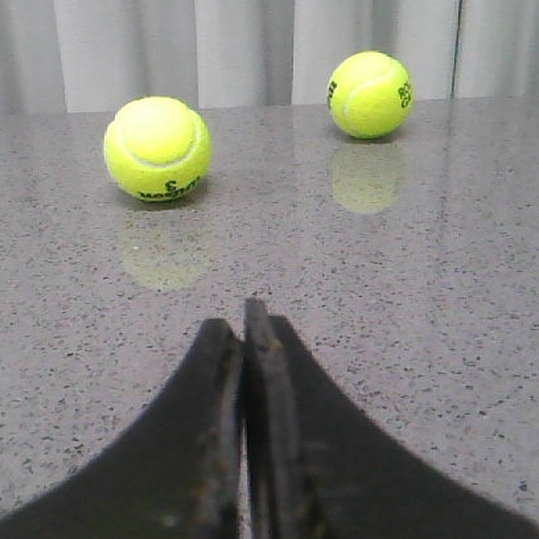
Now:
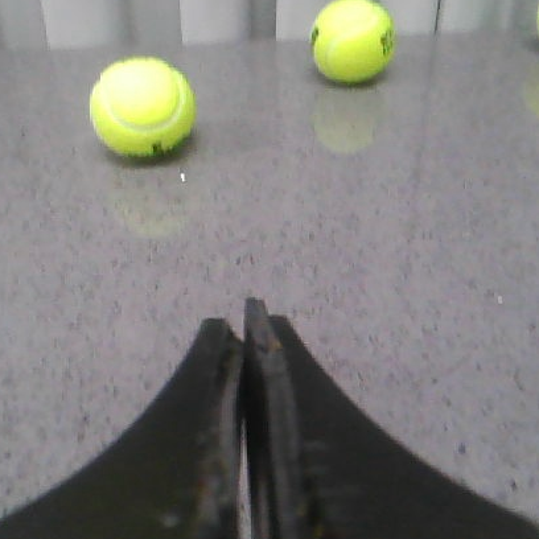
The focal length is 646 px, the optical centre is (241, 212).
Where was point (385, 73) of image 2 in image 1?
[403, 130]
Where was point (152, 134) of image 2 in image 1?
[166, 170]
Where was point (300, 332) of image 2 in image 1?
[324, 362]
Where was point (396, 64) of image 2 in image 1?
[415, 123]
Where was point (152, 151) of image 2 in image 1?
[166, 189]
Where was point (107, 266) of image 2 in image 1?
[113, 298]
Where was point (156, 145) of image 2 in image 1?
[170, 184]
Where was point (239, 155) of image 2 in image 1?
[256, 199]
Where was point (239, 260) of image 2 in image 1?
[256, 293]
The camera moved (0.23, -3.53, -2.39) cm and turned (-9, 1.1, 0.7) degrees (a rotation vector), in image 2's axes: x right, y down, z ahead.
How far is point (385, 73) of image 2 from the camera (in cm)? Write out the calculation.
In image 1: (403, 130)
Lens distortion: small
Without the rotation = (403, 130) rotated by (9, -1.1, -0.7) degrees = (393, 23)
Parallax in y = 23 - 73 = -50 px
Pixels from centre = 23 - 212 = -189 px
Depth = (focal length * move down - pixels from centre * move ahead) / parallax = (646 * (-3.53) - (-189) * (-2.39)) / (-50) = (-2280.38 - 451.71) / (-50) = -2732.09 / (-50) = 54.6 cm
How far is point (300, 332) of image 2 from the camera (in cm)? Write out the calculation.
In image 1: (324, 362)
Lens distortion: small
Without the rotation = (324, 362) rotated by (9, -1.1, -0.7) degrees = (311, 257)
Parallax in y = 257 - 332 = -75 px
Pixels from centre = 257 - 212 = 45 px
Depth = (focal length * move down - pixels from centre * move ahead) / parallax = (646 * (-3.53) - 45 * (-2.39)) / (-75) = (-2280.38 - (-107.55)) / (-75) = -2172.83 / (-75) = 29.0 cm
